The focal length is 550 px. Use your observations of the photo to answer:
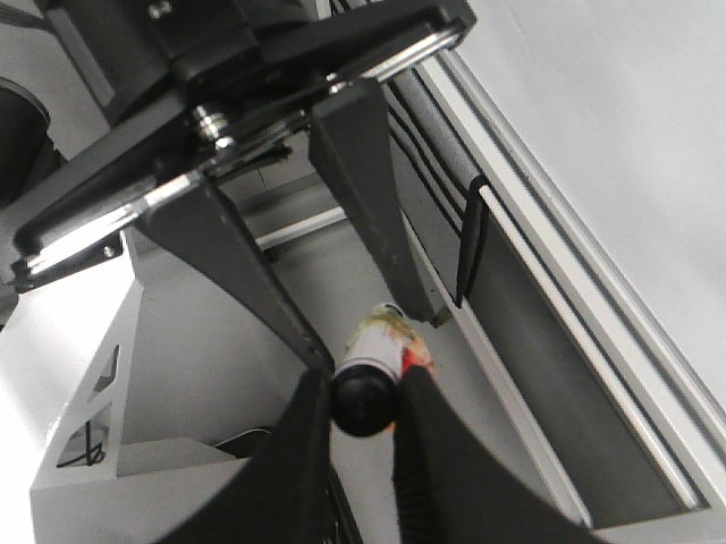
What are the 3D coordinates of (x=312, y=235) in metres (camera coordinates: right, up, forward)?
(-0.139, 0.063, 1.403)

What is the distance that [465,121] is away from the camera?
0.480m

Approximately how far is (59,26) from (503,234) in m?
0.453

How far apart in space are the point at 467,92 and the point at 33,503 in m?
0.507

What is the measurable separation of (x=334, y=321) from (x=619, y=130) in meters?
1.042

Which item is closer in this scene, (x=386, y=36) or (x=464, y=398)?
(x=386, y=36)

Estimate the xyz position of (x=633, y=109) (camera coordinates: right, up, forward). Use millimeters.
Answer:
(130, 74, 274)

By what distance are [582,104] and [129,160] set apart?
25.3 centimetres

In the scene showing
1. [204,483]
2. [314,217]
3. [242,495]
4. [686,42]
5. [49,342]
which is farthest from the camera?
[314,217]

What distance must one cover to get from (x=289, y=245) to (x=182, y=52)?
1.269m

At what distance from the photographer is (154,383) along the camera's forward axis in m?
1.253

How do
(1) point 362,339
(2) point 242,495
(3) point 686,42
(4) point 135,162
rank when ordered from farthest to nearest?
(3) point 686,42 > (4) point 135,162 > (1) point 362,339 > (2) point 242,495

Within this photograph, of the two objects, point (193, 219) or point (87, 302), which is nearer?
point (193, 219)

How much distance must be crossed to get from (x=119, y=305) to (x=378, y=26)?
0.406 m

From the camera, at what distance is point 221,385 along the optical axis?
123.7 centimetres

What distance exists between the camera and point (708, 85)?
0.226m

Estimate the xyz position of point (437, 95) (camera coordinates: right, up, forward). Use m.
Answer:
(0.064, 0.152, 0.514)

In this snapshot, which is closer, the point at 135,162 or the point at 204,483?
the point at 135,162

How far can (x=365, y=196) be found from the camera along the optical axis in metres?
0.163

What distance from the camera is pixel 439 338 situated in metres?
1.247

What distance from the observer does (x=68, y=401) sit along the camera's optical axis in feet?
1.580

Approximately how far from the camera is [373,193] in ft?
0.535

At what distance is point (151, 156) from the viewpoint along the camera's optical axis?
6.01 inches
